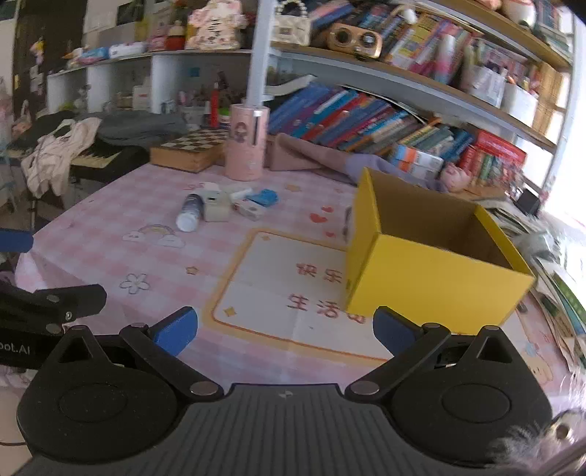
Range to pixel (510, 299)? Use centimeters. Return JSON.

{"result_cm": 25.8}

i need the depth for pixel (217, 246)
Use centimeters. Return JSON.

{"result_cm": 38.8}

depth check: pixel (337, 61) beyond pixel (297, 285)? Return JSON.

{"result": true}

